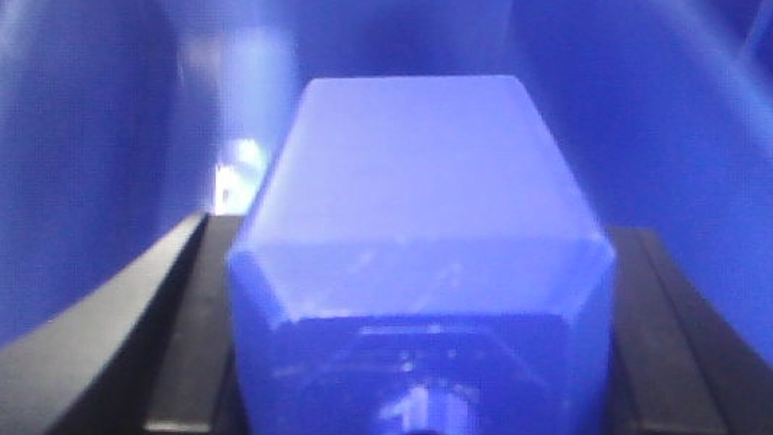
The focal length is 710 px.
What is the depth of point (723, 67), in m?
0.350
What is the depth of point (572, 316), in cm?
7.2
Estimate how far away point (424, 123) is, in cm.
10.8
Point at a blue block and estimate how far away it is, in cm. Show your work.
Position in the image: (421, 255)
Opposite edges: (232, 286), (610, 286)
Span in pixels = 610 - 232 = 378 px
Actual span: about 4.1 cm
Distance from the camera = focal length * actual span / span in pixels = 710 * 4.1 / 378 = 7.7 cm
